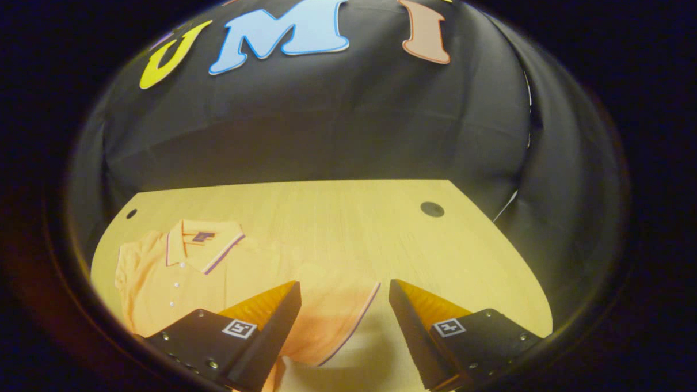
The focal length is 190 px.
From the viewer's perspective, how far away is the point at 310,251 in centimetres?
24.9

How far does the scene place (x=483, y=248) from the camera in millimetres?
252

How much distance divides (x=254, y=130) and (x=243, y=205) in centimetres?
19.4

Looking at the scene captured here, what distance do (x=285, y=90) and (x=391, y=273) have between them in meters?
0.43

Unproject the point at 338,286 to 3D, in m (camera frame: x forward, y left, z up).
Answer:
(0.201, 0.012, -0.126)

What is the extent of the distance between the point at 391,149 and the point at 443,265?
0.31 metres

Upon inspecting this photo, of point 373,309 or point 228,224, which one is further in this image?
point 228,224

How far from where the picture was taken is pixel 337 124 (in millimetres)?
378

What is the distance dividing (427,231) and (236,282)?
1.026 ft

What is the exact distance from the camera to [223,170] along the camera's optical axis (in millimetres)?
393

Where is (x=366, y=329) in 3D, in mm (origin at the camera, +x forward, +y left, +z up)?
(150, -20, -164)

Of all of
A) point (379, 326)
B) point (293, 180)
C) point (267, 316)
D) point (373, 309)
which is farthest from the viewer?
point (293, 180)

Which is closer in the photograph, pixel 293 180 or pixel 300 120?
pixel 300 120

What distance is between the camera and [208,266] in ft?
0.62

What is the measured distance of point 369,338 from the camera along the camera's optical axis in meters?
0.14

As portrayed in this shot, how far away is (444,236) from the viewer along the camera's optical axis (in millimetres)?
282

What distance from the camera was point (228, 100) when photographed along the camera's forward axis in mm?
305
